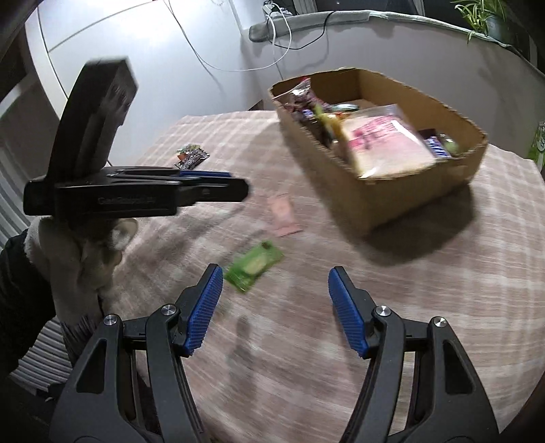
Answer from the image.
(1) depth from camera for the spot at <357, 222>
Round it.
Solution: Roughly 0.15 metres.
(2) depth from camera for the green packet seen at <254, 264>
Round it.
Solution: Roughly 0.16 metres.
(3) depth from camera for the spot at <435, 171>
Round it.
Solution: Roughly 0.11 metres.
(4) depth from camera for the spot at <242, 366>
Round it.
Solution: Roughly 0.12 metres.
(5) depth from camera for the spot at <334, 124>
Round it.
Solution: Roughly 0.18 metres.
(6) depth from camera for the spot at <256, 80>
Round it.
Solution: Roughly 0.71 metres.
